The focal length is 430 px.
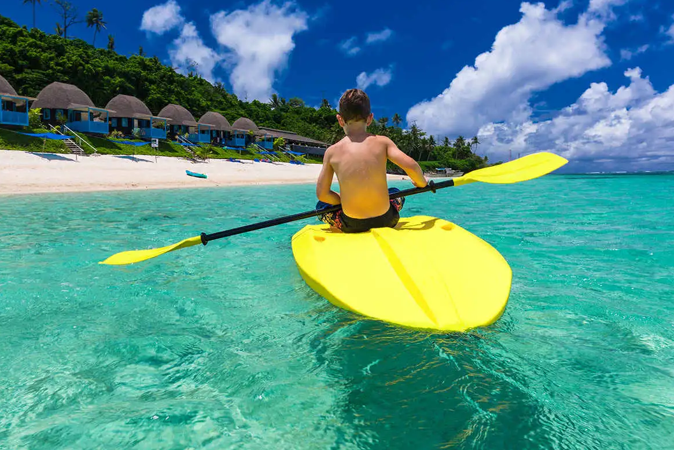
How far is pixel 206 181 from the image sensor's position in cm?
2842

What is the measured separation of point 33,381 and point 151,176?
25722 millimetres

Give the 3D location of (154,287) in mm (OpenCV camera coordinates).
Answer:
(-2409, 794, 5566)

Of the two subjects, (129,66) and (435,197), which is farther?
(129,66)

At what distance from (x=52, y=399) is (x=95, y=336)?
108 cm

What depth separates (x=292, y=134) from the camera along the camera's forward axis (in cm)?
6898

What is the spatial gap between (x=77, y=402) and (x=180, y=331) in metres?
1.29

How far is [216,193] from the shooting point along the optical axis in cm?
2311

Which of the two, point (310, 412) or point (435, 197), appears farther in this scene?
point (435, 197)

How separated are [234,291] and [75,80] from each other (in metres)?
53.4

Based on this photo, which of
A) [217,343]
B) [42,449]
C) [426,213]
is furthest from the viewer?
[426,213]

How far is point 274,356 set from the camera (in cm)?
355

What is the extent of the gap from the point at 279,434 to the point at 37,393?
175 cm

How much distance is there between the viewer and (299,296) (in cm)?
511

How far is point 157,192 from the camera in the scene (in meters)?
21.5

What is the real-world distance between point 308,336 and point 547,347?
2.01 metres

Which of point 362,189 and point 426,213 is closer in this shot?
point 362,189

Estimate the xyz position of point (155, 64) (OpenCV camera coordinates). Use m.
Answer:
(-28.85, -25.46, 64.01)

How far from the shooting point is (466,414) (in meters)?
2.66

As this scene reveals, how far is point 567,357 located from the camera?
3659 mm

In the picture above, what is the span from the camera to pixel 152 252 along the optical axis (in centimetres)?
541

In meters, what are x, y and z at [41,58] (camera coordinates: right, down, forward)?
(-33.40, -18.77, 44.76)

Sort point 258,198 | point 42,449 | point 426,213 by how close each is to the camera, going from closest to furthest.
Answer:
point 42,449
point 426,213
point 258,198
